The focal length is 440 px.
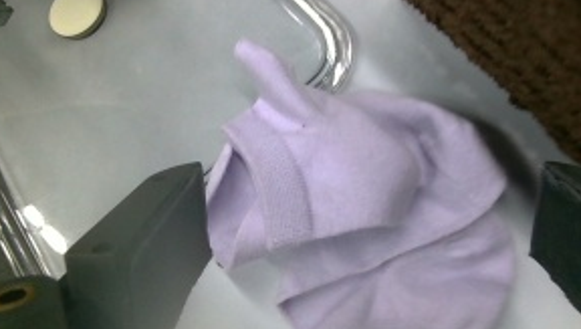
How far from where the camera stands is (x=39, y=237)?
23.8 centimetres

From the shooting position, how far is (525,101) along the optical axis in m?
0.17

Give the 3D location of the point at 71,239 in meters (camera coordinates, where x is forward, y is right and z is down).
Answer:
(0.232, -0.109, 0.038)

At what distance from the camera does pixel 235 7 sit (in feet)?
0.78

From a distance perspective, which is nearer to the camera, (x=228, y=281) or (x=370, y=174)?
(x=370, y=174)

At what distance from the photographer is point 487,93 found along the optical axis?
0.19 m

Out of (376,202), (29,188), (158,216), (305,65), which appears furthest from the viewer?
(29,188)

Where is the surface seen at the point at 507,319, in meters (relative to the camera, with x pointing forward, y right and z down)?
(0.164, 0.085, 0.061)

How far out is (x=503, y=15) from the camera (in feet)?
0.49

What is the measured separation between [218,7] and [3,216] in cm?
16.0

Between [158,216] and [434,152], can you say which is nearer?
[158,216]

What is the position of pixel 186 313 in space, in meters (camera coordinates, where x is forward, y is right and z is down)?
(0.203, -0.046, 0.067)

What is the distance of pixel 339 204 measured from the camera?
0.554 ft

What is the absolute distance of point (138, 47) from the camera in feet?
0.82

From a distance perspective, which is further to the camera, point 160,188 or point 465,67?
point 465,67

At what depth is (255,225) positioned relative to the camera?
0.565 ft

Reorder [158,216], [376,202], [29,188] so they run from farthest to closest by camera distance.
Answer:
1. [29,188]
2. [376,202]
3. [158,216]

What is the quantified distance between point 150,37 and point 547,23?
0.20 meters

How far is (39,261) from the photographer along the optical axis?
233 millimetres

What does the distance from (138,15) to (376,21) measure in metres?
0.14

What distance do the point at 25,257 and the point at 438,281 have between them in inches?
7.98

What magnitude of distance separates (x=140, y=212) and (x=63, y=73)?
218mm

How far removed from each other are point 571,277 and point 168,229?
78 mm
